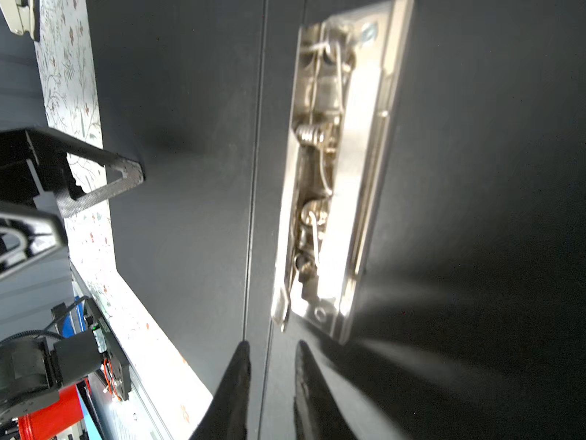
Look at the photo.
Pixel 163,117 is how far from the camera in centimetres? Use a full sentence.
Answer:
Relative to the camera, pixel 163,117 sits at a depth of 15.0 cm.
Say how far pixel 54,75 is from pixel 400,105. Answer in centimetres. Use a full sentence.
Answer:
The direct distance between pixel 54,75 and pixel 400,105 works out to 51.0 cm.
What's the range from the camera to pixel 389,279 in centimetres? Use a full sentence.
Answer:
Looking through the camera, pixel 389,279 is about 8.4 cm away.
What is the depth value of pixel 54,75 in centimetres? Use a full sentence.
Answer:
The image puts pixel 54,75 at a depth of 34.2 cm.
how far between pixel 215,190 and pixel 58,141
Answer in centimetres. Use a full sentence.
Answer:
A straight line from pixel 215,190 to pixel 58,141 would be 14.0 cm long.
